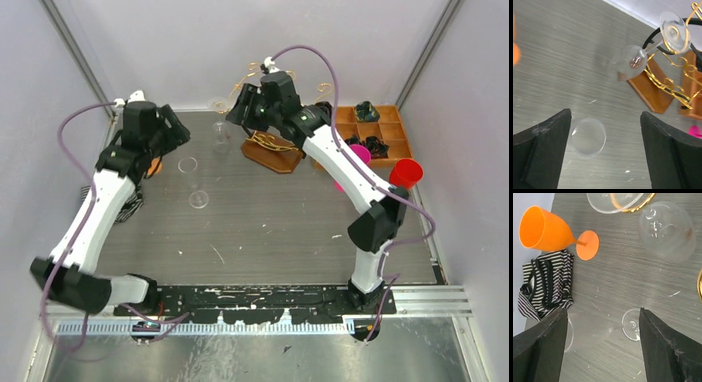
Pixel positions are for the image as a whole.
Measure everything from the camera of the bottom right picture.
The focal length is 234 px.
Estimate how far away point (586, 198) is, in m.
0.598
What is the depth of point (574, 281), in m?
0.600
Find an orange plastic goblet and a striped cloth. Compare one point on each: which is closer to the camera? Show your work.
Orange plastic goblet: at (553, 236), depth ≈ 44.8 cm
Striped cloth: at (545, 286), depth ≈ 64.1 cm
Comparison: 44.8 < 64.1
Closer to the camera: orange plastic goblet
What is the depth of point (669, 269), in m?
0.448
